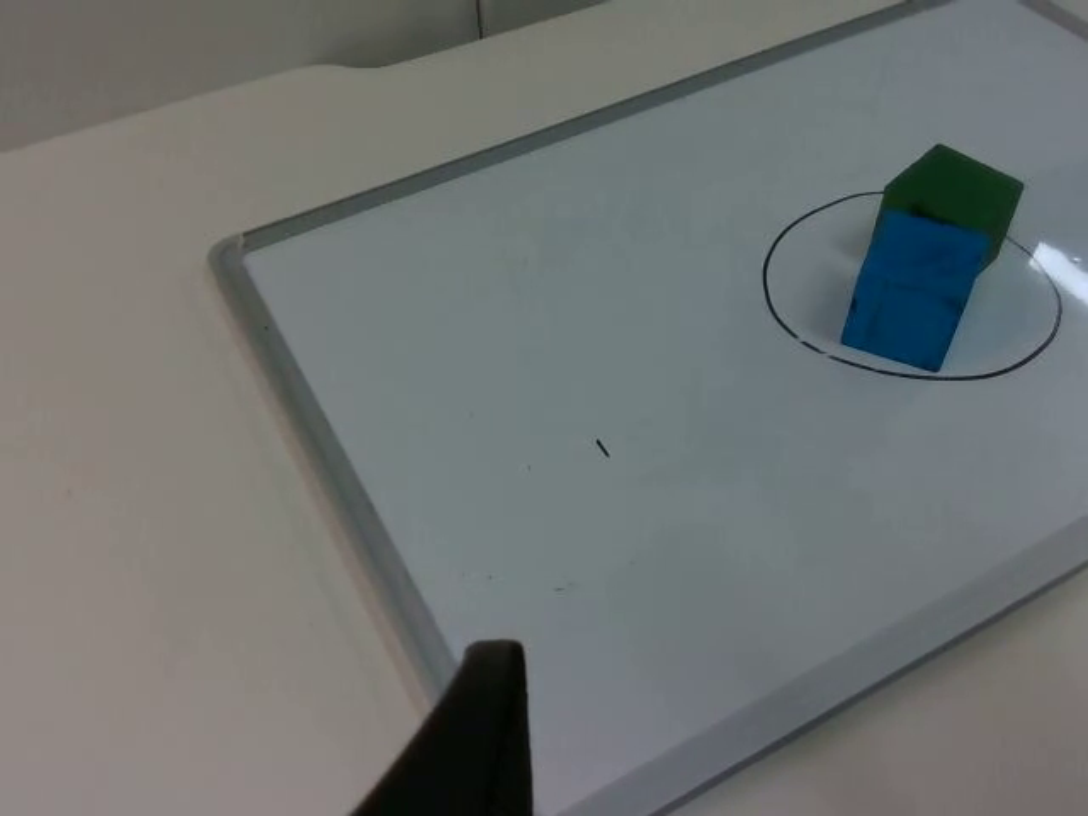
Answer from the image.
Which way should the camera pan to push the circle at (813, 262) further from the centre of the view, left or right? -> left
To blur out the circle at (813, 262) for privacy, which half of the image should I blur, right or left? -> right
